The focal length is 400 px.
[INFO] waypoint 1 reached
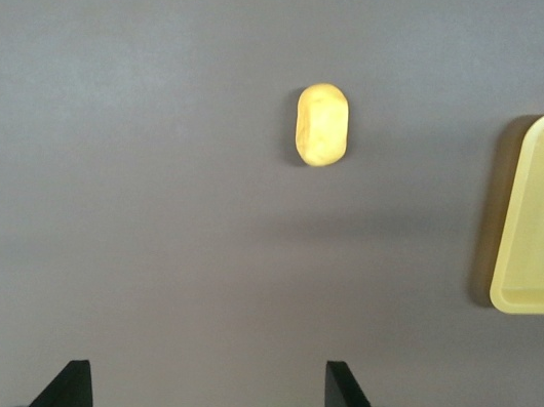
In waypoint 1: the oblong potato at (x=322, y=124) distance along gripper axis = 11.4 inches
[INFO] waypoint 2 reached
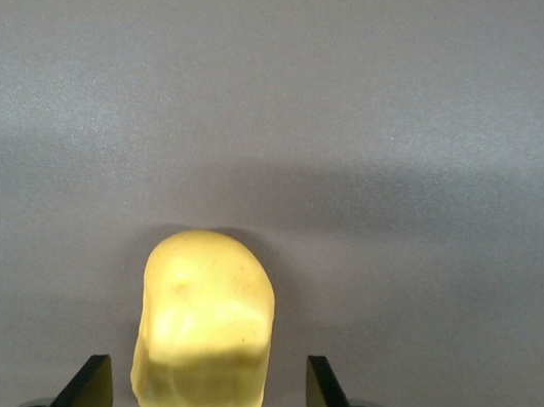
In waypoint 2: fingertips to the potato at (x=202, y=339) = 1.2 inches
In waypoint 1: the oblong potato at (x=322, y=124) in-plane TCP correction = right: 4.3 inches; up: 6.4 inches
